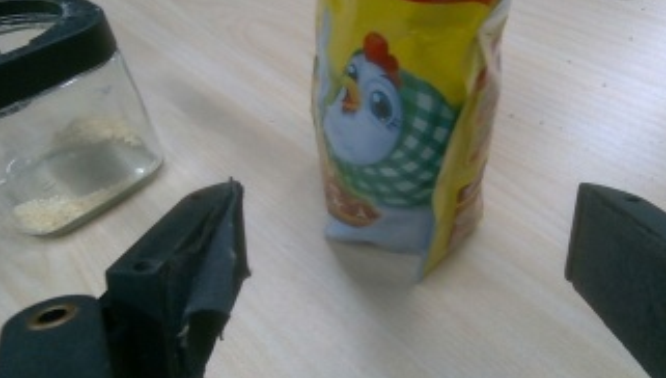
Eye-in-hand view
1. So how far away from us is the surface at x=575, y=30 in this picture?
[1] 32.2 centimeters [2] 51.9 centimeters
1
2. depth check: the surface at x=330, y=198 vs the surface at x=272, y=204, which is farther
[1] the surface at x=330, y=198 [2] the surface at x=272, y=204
2
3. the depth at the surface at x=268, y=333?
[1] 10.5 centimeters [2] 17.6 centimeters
2
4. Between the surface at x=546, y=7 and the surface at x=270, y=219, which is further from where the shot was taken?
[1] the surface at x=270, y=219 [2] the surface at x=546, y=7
2
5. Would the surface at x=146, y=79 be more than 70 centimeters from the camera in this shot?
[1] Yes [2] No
2
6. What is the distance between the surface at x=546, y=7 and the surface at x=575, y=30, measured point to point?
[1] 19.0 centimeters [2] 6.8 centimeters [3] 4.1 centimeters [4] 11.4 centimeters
3
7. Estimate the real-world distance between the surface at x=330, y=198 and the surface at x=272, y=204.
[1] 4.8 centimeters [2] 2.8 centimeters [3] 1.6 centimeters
1
